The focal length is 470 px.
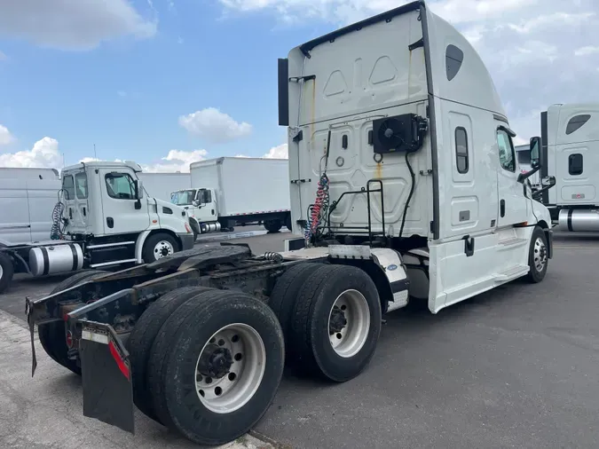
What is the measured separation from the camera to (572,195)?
47.2 ft

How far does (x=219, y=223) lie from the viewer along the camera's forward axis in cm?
2127

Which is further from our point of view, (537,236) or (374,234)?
(537,236)

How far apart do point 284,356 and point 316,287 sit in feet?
2.38

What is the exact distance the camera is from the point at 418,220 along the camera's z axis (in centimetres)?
563

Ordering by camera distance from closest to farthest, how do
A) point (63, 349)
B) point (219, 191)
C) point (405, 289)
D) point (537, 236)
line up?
point (63, 349)
point (405, 289)
point (537, 236)
point (219, 191)

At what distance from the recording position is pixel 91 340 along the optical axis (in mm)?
3088

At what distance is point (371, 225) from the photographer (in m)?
6.11

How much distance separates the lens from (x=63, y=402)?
408cm

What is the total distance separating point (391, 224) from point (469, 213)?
1043 millimetres

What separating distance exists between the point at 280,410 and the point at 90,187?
28.3ft

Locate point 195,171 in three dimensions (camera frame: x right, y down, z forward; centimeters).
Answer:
(-495, -252, 2219)

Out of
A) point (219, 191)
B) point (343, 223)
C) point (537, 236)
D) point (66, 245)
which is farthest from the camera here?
point (219, 191)

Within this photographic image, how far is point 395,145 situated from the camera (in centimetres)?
558

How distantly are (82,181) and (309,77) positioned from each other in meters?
6.82

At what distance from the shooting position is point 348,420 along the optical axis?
355 cm

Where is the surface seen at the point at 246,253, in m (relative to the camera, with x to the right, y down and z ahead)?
(-0.54, 0.29, 4.72)

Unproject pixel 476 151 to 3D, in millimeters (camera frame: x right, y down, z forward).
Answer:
(2340, -970, 6164)

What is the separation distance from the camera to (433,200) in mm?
5410

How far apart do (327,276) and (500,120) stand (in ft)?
14.0

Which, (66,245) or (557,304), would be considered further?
(66,245)

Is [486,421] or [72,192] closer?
[486,421]

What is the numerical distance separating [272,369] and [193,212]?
17.3m
